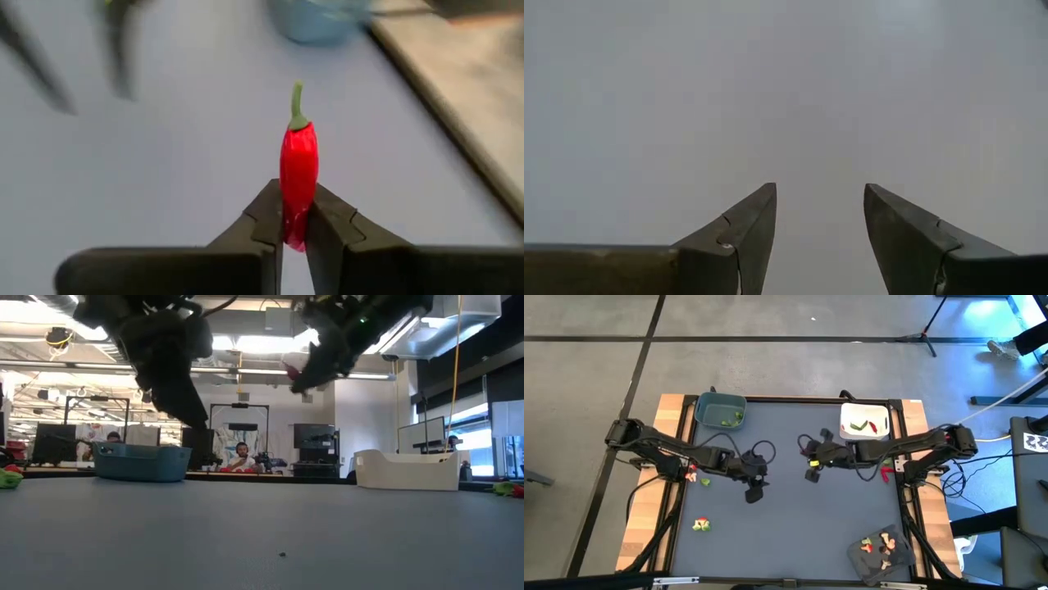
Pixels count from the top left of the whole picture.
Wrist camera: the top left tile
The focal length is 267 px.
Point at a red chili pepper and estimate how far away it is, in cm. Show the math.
Position in the image: (298, 177)
Edge pixels: (280, 166), (318, 167)
Apparent span = sqrt((318 - 280)^2 + (167 - 166)^2) = 38 px
Real span ≈ 1.2 cm
Distance = focal length * real span / apparent span = 267 * 1.2 / 38 = 8.4 cm
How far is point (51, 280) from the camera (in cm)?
21.1
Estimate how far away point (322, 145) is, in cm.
32.1
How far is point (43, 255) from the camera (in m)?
0.219
